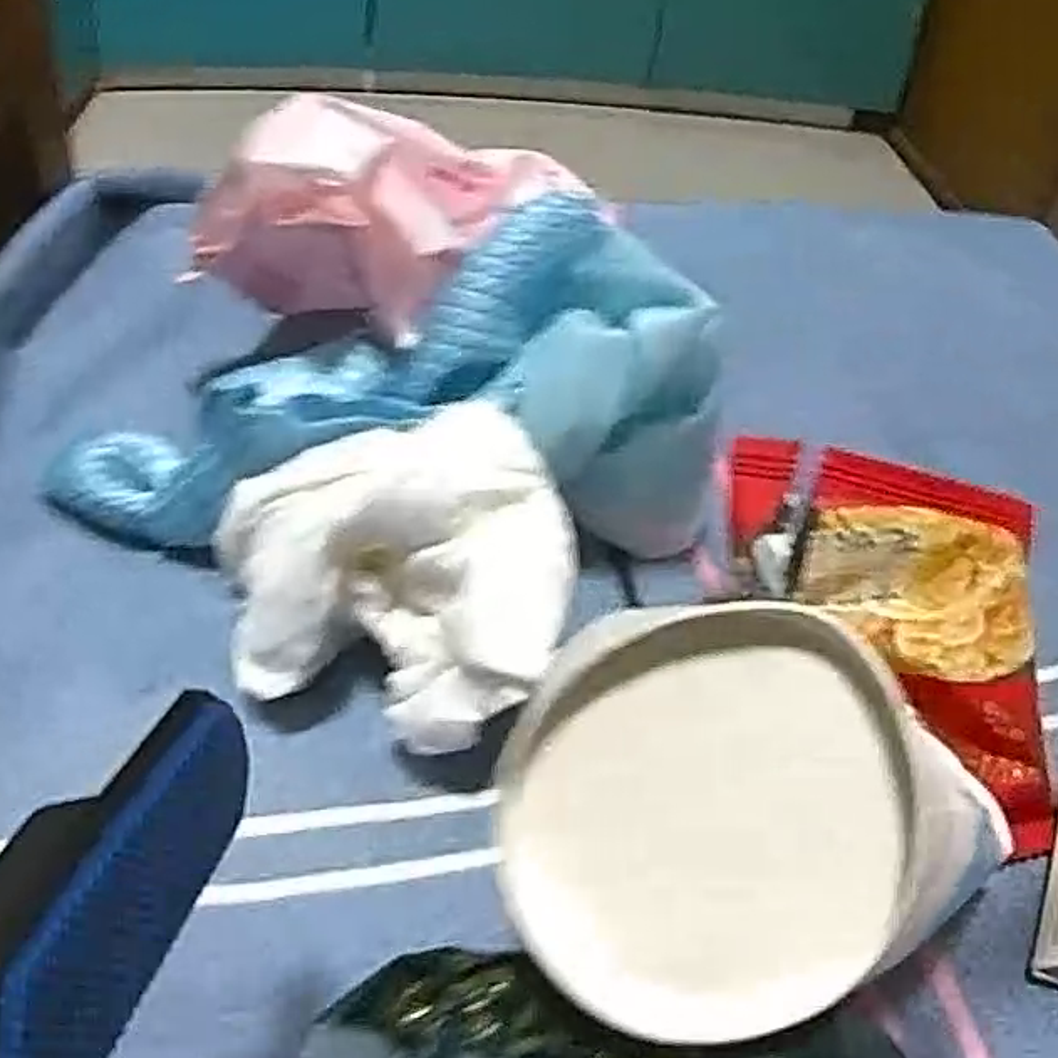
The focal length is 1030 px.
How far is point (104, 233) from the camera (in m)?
0.308
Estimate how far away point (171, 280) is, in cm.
29.9
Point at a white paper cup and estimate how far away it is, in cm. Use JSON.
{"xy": [705, 825], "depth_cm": 11.0}
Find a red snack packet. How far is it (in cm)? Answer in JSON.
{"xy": [906, 574], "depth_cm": 19.4}
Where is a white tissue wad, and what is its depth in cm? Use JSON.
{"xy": [403, 574], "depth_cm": 18.2}
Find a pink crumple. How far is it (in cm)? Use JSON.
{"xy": [336, 205], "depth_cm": 20.1}
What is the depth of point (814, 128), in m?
1.628
